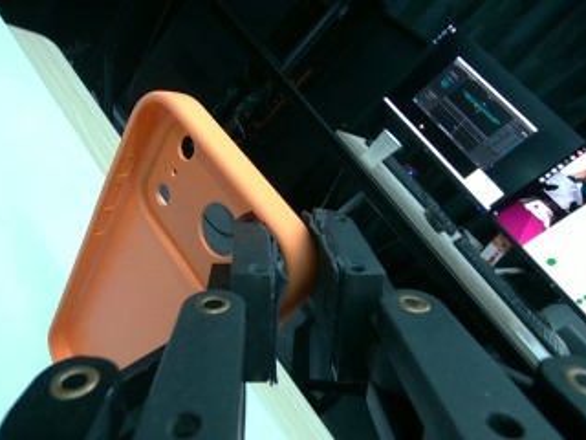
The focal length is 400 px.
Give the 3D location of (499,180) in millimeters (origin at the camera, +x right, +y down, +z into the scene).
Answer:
(698, -135, 1421)

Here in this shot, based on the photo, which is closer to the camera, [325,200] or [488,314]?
[488,314]

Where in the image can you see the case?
[163,248]

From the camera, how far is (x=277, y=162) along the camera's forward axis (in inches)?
75.38

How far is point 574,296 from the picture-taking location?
131.1cm

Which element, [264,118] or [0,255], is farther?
[264,118]

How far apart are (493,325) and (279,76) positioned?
833 millimetres

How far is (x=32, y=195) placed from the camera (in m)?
0.368

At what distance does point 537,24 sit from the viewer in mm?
1687

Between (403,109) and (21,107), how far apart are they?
1.345m

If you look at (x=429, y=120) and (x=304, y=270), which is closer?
(x=304, y=270)

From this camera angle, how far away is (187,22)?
4.819ft

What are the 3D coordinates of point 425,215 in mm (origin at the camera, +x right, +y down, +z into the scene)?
(405, -14, 1269)

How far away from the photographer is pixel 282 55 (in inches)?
77.83

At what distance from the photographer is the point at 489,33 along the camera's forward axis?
174.7 cm

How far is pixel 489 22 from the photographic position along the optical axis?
1744 mm

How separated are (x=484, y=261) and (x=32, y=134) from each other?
52.28 inches

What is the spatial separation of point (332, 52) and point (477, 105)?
2.485ft
